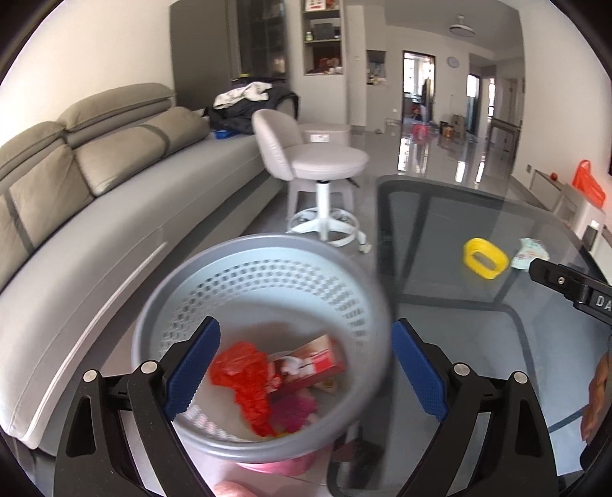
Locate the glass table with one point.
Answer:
(478, 337)

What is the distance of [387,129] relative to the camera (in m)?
3.90

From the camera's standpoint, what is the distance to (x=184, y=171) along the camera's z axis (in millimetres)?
585

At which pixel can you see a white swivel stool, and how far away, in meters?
(318,168), 0.671 meters

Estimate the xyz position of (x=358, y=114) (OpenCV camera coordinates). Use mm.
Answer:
(880, -2358, 3306)

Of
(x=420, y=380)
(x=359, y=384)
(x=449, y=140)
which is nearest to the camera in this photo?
(x=420, y=380)

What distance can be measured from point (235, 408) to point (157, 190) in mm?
507

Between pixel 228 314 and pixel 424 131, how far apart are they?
15.099 feet

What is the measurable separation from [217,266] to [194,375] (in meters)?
0.24

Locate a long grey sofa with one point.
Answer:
(96, 214)

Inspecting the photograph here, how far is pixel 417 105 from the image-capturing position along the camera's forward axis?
423.7 cm

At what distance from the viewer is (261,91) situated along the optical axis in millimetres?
938

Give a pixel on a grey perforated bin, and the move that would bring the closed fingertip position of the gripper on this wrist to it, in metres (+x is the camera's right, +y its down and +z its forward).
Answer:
[264,268], offset (-0.058, -0.018, 0.197)

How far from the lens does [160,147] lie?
841 millimetres

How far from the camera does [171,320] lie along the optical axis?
0.25m

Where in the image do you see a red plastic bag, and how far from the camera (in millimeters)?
(245, 379), 286 millimeters

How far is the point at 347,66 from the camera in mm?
1661

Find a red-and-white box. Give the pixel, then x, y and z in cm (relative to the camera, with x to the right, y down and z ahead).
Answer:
(306,367), at (0.1, 15.5, 30.2)

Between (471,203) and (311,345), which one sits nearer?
(311,345)

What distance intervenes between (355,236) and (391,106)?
487.4 cm

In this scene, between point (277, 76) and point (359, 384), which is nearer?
point (359, 384)

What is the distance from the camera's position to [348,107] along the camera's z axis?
6.911 ft

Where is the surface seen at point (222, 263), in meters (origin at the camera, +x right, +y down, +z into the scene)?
(-0.113, 0.010, 0.304)
